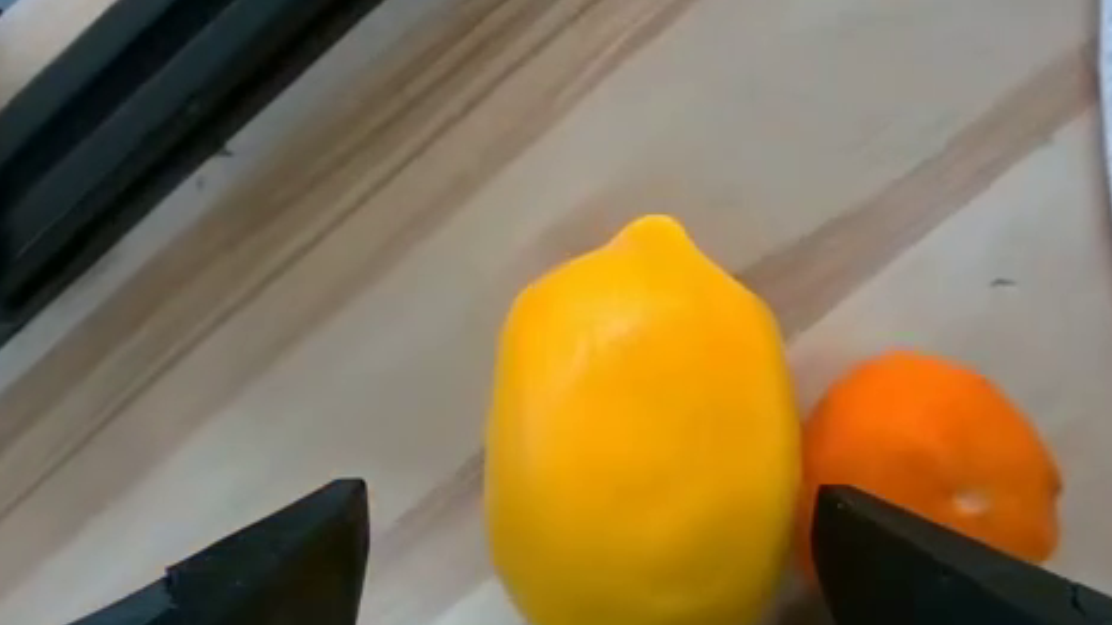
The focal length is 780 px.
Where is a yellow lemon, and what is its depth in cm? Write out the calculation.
Pixel: (645, 447)
Opposite edges: (485, 450), (800, 450)
Apparent span = 800 - 485 = 315 px
Physical span ≈ 4.5 cm
Depth = focal length · physical span / apparent span = 780 · 4.5 / 315 = 11.1 cm
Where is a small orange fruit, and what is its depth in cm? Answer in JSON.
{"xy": [931, 452], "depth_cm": 11.6}
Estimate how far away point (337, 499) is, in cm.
9.7
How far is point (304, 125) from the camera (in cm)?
14.0
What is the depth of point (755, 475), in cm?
10.5
